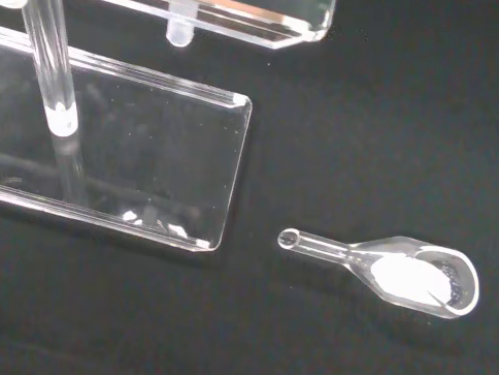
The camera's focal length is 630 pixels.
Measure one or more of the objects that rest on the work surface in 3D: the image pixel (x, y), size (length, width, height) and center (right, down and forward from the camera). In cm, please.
1. clear plastic scoop: [422, 276]; [10.3, 3.2, 2.0]; [6.7, 4.1, 33.9] cm

